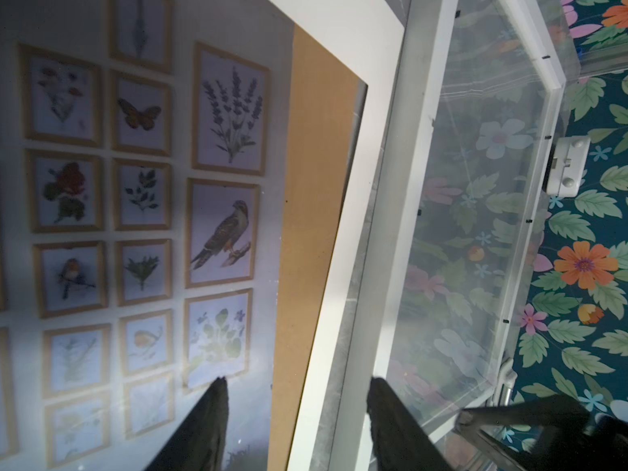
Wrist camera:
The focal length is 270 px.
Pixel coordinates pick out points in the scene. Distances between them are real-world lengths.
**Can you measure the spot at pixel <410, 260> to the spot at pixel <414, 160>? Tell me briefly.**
About 9.7 cm, straight-line.

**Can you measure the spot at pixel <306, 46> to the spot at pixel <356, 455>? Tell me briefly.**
About 26.4 cm, straight-line.

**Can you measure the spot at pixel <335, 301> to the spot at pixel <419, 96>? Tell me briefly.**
About 14.6 cm, straight-line.

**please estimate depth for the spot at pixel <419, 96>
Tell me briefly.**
Depth: 19.0 cm.

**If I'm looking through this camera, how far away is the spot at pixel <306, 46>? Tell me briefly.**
About 14.7 cm.

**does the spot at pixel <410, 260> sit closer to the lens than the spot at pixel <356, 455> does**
No.

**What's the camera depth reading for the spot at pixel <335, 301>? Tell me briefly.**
19.7 cm or so.

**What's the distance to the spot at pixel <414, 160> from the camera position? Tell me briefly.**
Approximately 19.2 cm.

